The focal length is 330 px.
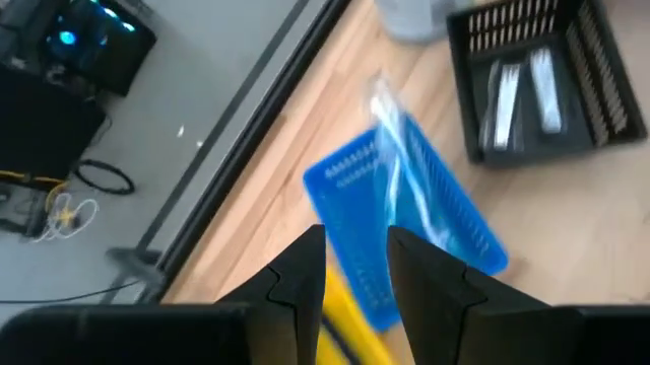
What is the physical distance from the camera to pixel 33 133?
5.911ft

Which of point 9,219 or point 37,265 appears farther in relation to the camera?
point 9,219

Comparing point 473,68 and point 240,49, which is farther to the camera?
point 240,49

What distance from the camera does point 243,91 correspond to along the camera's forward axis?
1.652m

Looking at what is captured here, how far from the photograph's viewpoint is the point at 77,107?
1.963 m

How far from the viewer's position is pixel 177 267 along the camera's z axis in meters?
0.408

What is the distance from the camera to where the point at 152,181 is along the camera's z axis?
1.725 m

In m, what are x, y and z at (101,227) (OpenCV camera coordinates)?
(-1.244, 0.230, 1.787)

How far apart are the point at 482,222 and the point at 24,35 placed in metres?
2.367

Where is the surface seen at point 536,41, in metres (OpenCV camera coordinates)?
(0.202, -0.140, 0.314)

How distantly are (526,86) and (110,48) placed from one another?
2.350 meters

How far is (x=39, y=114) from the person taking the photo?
181.1 centimetres

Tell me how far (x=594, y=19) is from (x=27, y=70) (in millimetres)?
2450

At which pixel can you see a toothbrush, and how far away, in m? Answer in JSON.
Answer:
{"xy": [391, 152], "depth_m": 0.274}

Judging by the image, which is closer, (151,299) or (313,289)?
(313,289)

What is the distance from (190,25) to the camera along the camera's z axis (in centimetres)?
200.7

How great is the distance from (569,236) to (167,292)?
43.5 centimetres

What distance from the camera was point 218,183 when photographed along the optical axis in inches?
16.16
